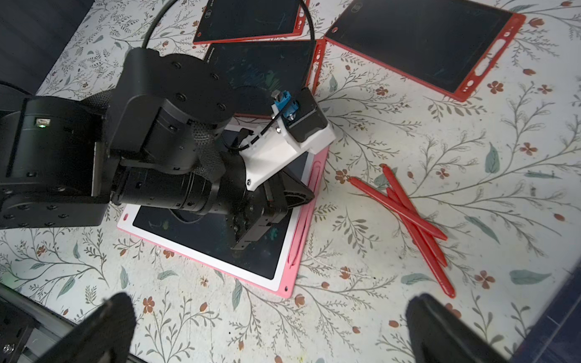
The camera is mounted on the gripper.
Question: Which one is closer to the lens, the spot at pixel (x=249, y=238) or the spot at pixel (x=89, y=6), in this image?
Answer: spot at pixel (x=249, y=238)

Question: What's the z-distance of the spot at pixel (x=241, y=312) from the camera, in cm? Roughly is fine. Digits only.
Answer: 33

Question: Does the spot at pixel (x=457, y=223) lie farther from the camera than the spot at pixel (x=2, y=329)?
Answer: No

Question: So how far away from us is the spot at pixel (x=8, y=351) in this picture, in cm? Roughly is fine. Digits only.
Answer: 38

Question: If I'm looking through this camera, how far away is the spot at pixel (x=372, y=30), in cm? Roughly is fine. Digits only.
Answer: 41

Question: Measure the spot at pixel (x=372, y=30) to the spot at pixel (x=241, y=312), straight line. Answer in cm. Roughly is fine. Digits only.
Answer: 40

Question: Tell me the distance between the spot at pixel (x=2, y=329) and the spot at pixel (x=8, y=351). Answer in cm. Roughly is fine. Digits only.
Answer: 4

